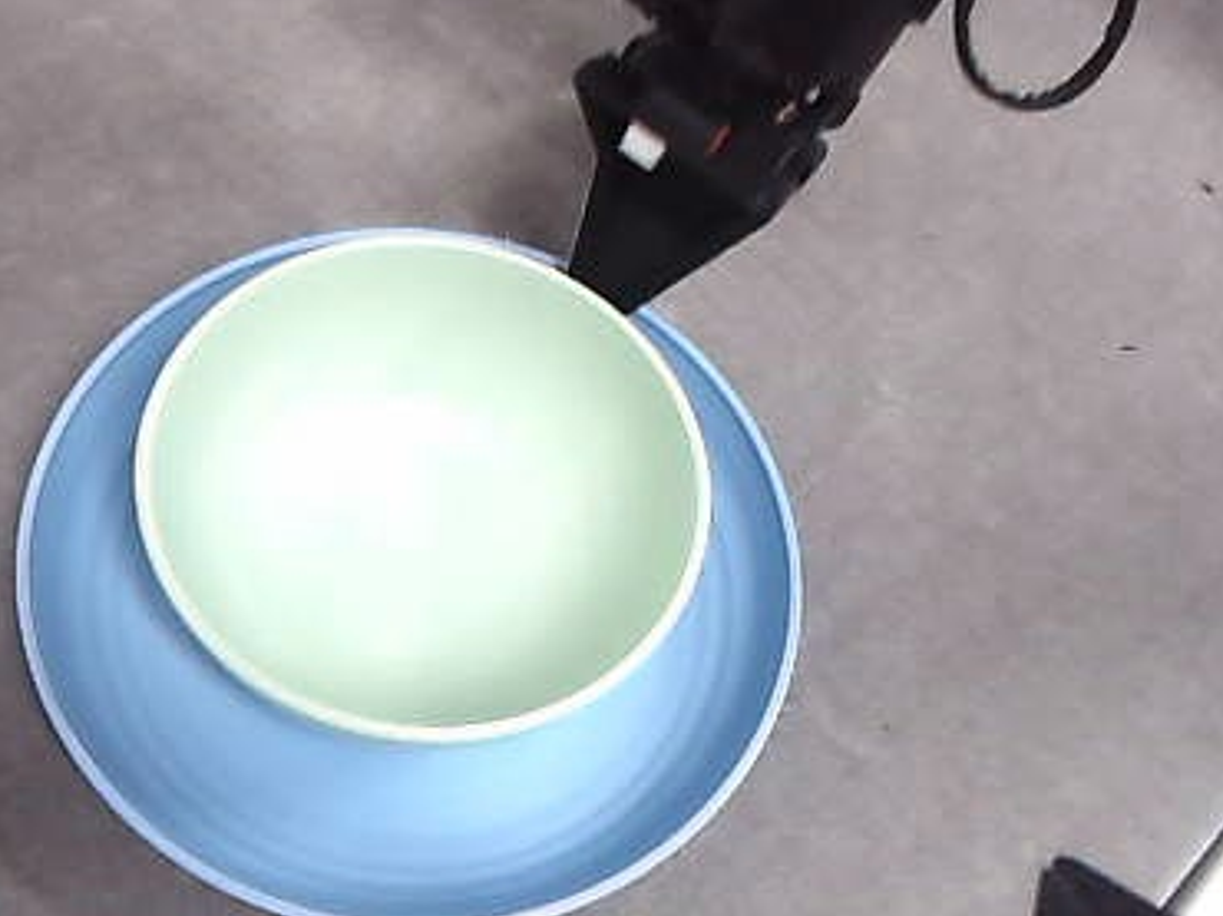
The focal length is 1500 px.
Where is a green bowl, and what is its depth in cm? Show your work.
Location: (421, 484)
Edge pixels: (137, 487), (709, 487)
Apparent size = 709 - 137 = 572 px
Actual size: about 14.1 cm
Depth = focal length * actual size / apparent size = 1500 * 14.1 / 572 = 37.0 cm
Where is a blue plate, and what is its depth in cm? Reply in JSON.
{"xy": [328, 828], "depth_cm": 36.2}
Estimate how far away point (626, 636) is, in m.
0.372
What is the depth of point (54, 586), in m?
0.378
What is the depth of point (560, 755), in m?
0.375
